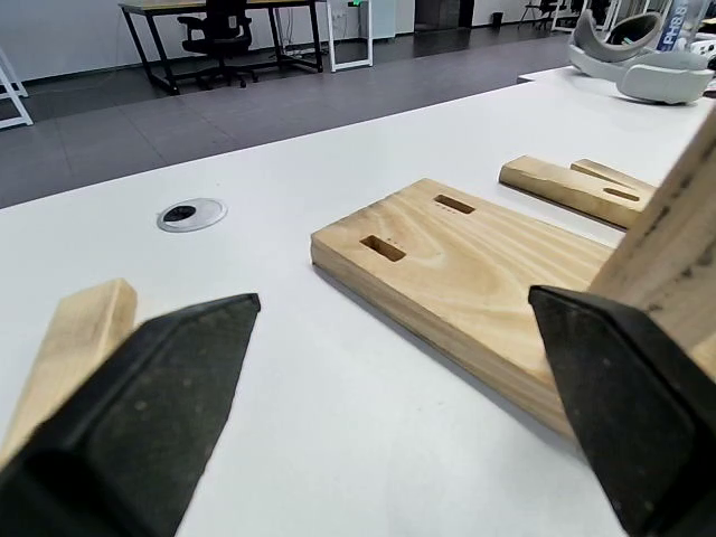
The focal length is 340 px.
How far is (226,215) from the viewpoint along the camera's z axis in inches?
12.78

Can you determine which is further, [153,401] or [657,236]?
[657,236]

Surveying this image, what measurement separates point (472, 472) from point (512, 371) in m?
0.050

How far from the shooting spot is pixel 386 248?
0.238m

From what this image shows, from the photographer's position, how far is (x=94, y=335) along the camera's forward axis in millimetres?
187

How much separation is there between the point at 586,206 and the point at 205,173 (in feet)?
1.296

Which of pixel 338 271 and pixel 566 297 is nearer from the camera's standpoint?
pixel 566 297

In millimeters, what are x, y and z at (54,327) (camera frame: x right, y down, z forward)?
(-183, 24, 195)

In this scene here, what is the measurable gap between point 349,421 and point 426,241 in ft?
0.428

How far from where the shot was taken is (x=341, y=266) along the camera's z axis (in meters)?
0.235

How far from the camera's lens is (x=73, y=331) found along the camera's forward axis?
19.1cm

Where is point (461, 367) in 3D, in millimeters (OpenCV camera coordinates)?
(51, 46, 192)

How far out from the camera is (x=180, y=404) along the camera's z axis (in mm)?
62

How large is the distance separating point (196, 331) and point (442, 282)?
0.158 m

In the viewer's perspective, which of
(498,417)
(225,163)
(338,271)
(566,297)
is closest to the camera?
(566,297)

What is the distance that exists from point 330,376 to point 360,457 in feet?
0.152

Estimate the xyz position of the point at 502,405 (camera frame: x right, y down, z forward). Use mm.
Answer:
(69, 62, 176)

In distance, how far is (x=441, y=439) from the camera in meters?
0.166

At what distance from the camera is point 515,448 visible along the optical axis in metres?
0.162

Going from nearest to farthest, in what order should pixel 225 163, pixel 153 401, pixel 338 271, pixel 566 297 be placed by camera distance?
pixel 153 401, pixel 566 297, pixel 338 271, pixel 225 163

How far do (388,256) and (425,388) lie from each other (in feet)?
0.314

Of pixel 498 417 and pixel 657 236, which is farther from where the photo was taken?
pixel 498 417

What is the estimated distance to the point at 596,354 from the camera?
6.7 cm
